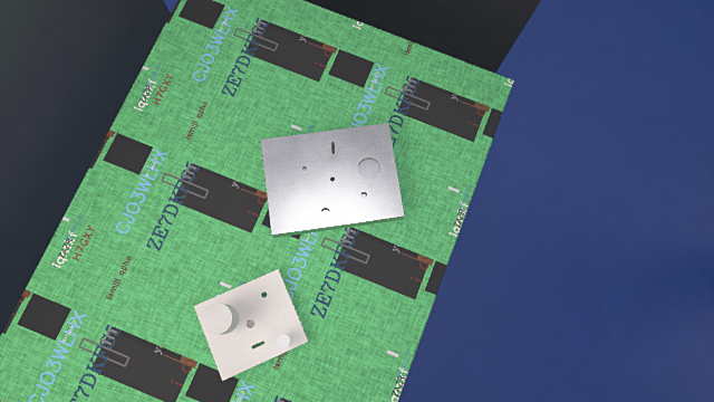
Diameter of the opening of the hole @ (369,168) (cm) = 3.5
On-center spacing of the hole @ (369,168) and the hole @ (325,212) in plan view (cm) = 9.6
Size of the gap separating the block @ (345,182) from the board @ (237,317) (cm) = 5.0
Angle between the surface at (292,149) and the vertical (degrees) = 90
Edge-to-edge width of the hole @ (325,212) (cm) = 1.4
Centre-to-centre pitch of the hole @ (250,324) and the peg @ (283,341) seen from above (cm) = 5.6
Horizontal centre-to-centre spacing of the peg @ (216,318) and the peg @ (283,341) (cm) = 9.5
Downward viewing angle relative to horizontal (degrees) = 77
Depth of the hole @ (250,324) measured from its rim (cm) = 1.1
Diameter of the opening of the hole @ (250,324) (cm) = 1.2
